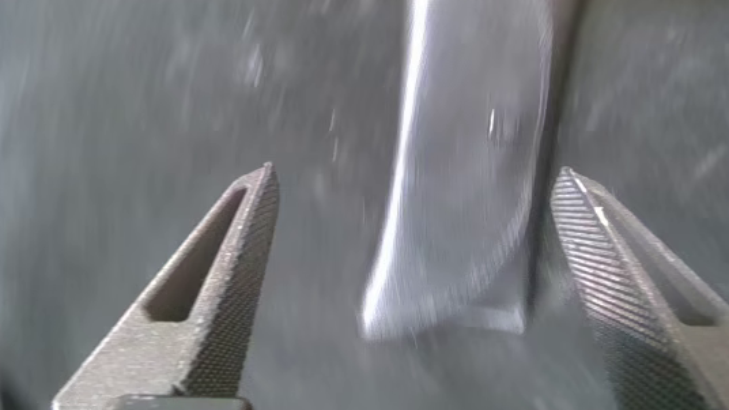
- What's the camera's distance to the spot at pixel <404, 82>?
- Approximately 8.0 in.
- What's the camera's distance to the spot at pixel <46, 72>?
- Approximately 12.4 in.
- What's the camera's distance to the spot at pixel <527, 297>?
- Approximately 7.4 in.
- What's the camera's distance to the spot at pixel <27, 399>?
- Approximately 14.8 in.
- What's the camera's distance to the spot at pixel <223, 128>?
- Approximately 9.9 in.
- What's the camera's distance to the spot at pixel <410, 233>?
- Approximately 8.2 in.
